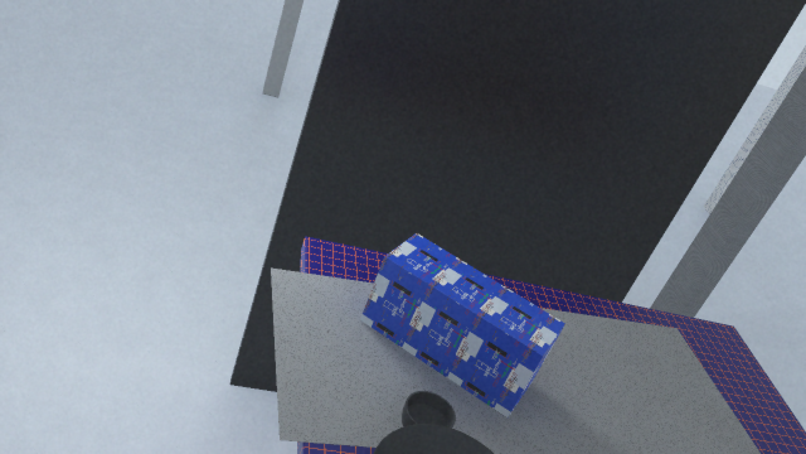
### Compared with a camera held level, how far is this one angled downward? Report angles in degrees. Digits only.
31

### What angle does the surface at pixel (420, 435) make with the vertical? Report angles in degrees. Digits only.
45

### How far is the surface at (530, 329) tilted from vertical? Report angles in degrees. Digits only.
90

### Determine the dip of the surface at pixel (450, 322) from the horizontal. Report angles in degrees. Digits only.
90

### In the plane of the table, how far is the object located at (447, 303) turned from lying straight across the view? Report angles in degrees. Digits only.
30

